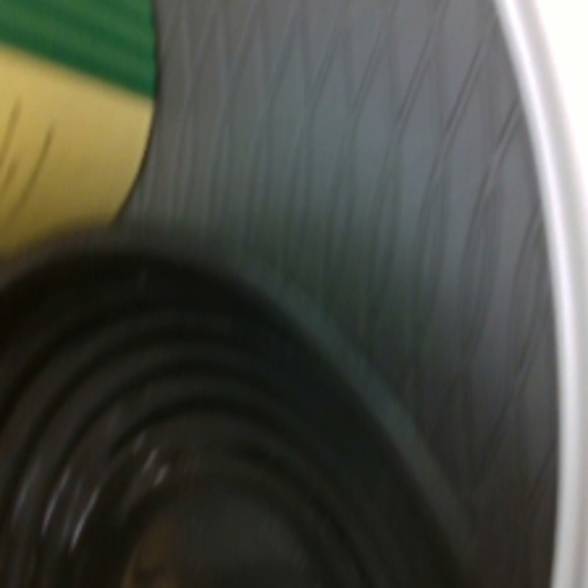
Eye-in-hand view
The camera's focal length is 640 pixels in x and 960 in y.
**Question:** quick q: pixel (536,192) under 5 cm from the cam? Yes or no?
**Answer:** No

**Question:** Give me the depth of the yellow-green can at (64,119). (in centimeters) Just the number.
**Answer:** 13.0

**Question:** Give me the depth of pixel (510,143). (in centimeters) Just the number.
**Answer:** 12.4

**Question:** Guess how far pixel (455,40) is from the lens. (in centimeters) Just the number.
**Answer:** 12.7

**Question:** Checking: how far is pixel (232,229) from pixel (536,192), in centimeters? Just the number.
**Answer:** 6.4

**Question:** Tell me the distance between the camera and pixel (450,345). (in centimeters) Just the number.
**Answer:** 12.9

